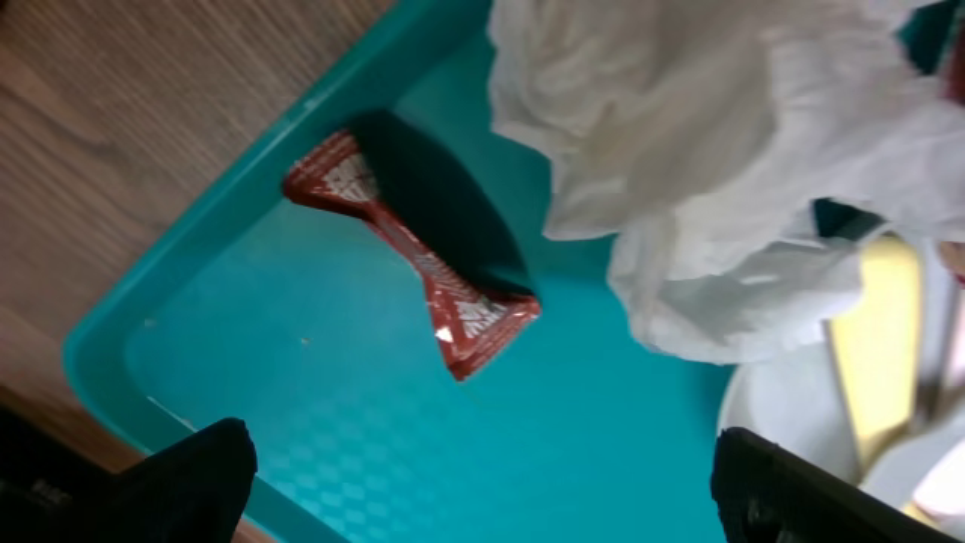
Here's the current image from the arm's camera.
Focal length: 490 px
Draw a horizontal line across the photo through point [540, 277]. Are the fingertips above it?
No
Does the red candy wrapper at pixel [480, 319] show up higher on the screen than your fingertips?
Yes
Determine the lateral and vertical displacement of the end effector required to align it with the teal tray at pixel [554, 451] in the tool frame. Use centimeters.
Right: 3.1 cm, down: 8.8 cm
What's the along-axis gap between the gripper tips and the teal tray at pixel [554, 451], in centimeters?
About 8.3 cm
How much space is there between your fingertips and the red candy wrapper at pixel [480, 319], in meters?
About 0.059 m
